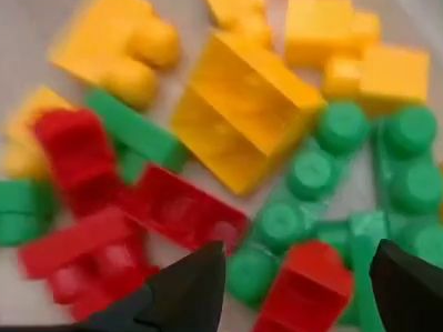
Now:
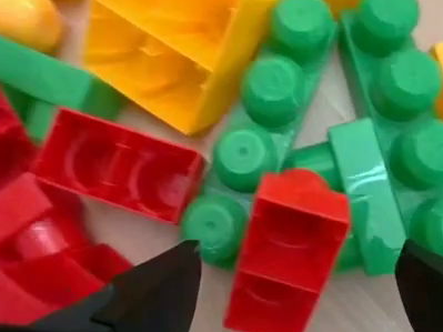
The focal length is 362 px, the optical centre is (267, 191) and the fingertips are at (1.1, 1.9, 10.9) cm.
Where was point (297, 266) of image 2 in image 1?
[306, 319]
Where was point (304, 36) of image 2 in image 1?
[342, 138]
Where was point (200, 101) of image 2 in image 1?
[253, 173]
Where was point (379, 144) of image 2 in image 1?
[387, 231]
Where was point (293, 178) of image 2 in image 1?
[314, 251]
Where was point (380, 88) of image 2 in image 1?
[395, 188]
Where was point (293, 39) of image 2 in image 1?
[333, 138]
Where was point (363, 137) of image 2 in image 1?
[375, 225]
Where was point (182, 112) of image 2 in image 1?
[237, 177]
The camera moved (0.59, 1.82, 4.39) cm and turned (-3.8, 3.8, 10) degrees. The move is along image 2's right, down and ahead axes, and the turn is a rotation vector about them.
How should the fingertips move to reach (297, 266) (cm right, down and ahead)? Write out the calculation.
Match in image 1: (306, 319)
Lens distortion: small
With the camera's turn undone = (306, 319) rotated by (3.8, -3.8, -10) degrees = (300, 286)
Parallax in y = 286 - 266 = 20 px
Pixels from centre = 286 - 191 = 95 px
Depth = (focal length · move down - pixels from centre · move ahead) / parallax = (362 · 1.82 - 95 · 4.39) / 20 = (658.84 - 417.05) / 20 = 241.79 / 20 = 12.1 cm
Right of the camera = (x - centre x) · depth / focal length = (297 - 267) · 12.1 / 362 = 1.0 cm
Down from the camera = (y - centre y) · depth / focal length = (266 - 191) · 12.1 / 362 = 2.5 cm
From the fingertips = (right, down, depth) - fingertips = (1.0, 2.5, 12.1) - (1.1, 1.9, 10.9) = (-0.1, 0.6, 1.2) cm
Would closing now pinch that exact spot? maybe
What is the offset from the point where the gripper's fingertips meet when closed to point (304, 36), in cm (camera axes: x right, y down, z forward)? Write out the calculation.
Match in image 1: (342, 138)
Lens distortion: small
With the camera's turn undone = (342, 138) rotated by (3.8, -3.8, -10) degrees = (306, 104)
Parallax in y = 104 - 36 = 68 px
Pixels from centre = 104 - 191 = -87 px
Depth = (focal length · move down - pixels from centre · move ahead) / parallax = (362 · 1.82 - (-87) · 4.39) / 68 = (658.84 - (-381.93)) / 68 = 1040.77 / 68 = 15.3 cm
Right of the camera = (x - centre x) · depth / focal length = (304 - 267) · 15.3 / 362 = 1.6 cm
Down from the camera = (y - centre y) · depth / focal length = (36 - 191) · 15.3 / 362 = -6.6 cm
From the fingertips = (right, down, depth) - fingertips = (1.6, -6.6, 15.3) - (1.1, 1.9, 10.9) = (0.5, -8.5, 4.4) cm
Would closing now pinch that exact spot? no
